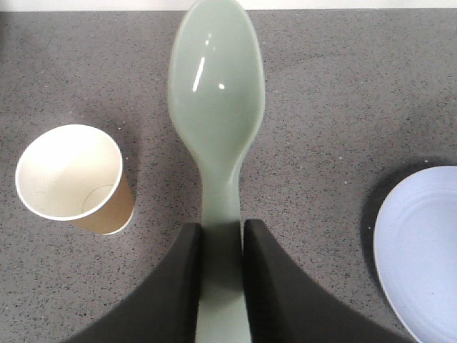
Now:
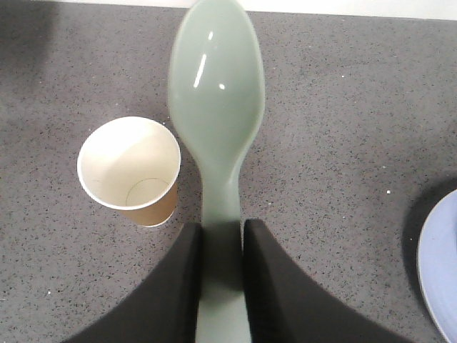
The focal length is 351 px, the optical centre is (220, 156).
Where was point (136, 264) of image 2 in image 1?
[95, 273]
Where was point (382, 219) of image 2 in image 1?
[340, 209]
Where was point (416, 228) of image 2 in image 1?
[373, 216]
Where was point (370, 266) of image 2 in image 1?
[329, 257]
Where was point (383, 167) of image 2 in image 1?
[340, 158]
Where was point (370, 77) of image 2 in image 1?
[325, 70]
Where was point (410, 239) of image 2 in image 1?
[369, 228]
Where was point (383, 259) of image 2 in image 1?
[342, 250]
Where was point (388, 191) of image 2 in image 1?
[345, 182]
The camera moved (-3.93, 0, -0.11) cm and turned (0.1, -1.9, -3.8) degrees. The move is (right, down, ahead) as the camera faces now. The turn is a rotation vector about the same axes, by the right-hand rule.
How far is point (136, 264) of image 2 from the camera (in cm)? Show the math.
Match in image 1: (95, 273)
Lens distortion: small
Without the rotation = (95, 273) rotated by (-0.1, 1.9, 3.8) degrees = (101, 264)
Parallax in x = 101 - 136 = -35 px
Pixels from centre = 101 - 220 = -119 px
Depth = (focal length * move right - pixels from centre * move ahead) / parallax = (351 * (-3.93) - (-119) * (-0.11)) / (-35) = (-1379.43 - 13.09) / (-35) = -1392.52 / (-35) = 39.8 cm
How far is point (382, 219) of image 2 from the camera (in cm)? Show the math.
Match in image 1: (340, 209)
Lens distortion: small
Without the rotation = (340, 209) rotated by (-0.1, 1.9, 3.8) degrees = (349, 219)
Parallax in x = 349 - 382 = -33 px
Pixels from centre = 349 - 220 = 129 px
Depth = (focal length * move right - pixels from centre * move ahead) / parallax = (351 * (-3.93) - 129 * (-0.11)) / (-33) = (-1379.43 - (-14.19)) / (-33) = -1365.24 / (-33) = 41.4 cm
